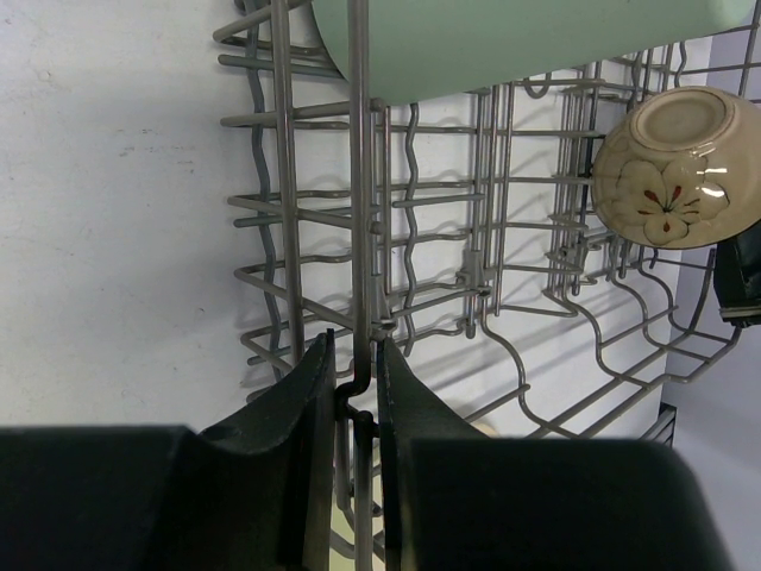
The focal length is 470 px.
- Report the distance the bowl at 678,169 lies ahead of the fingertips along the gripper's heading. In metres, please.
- 0.156 m
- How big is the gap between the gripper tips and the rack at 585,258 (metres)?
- 0.289 m
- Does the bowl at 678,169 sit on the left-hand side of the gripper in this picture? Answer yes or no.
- no
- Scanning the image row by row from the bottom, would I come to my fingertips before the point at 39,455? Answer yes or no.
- no
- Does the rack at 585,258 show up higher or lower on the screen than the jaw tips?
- higher
